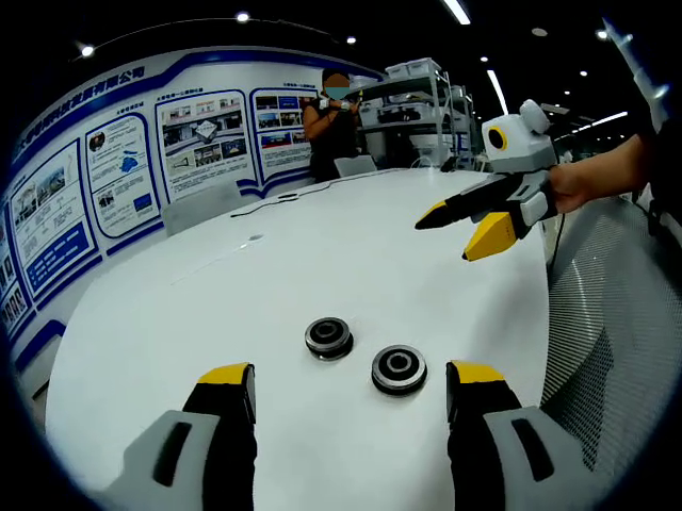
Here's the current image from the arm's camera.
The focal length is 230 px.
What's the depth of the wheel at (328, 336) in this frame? 7.6 inches, roughly.
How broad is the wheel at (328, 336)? 1.6 inches wide.
